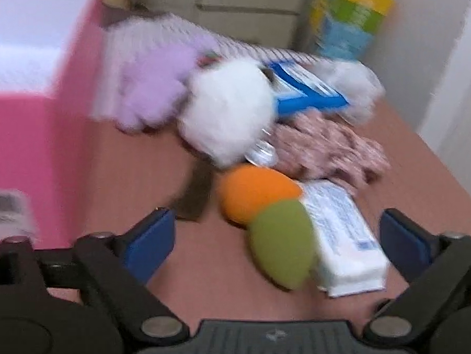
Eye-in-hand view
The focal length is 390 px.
(1) If you index the photo as a matrix with rows counted from the top, does the orange sponge sit in an earlier row than the white plush toy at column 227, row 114?
Solution: no
(2) Sweeping a ruler's edge bottom-to-top across the picture, which object does it meet first, the orange sponge or the white plush toy?
Solution: the orange sponge
